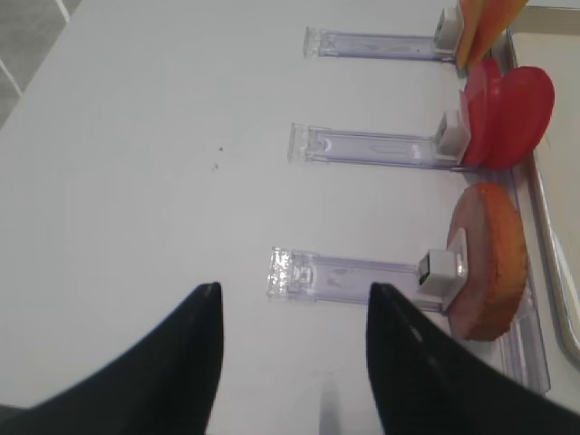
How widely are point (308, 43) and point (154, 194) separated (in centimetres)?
23.6

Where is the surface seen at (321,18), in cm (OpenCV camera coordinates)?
(3.4, -20.1, 50.2)

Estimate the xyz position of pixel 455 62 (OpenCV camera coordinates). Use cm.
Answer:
(16.6, -13.5, 45.2)

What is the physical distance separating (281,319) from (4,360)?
0.628ft

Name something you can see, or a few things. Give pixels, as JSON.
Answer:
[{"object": "clear plastic holder", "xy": [349, 275]}]

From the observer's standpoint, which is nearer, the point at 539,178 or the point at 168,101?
the point at 539,178

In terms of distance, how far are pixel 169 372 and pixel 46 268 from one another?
0.32 meters

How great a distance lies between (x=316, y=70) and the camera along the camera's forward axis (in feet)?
1.50

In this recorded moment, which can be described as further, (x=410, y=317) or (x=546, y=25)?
(x=546, y=25)

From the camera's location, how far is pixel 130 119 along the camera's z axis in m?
0.43

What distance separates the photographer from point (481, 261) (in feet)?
0.81

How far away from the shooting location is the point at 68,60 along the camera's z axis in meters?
0.48

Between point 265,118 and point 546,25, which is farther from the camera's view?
point 546,25

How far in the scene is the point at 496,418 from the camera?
6.3cm

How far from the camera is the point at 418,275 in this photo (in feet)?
1.02

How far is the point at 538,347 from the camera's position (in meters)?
0.29

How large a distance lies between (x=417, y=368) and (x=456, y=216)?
0.23m

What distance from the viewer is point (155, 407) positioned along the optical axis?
0.06 meters
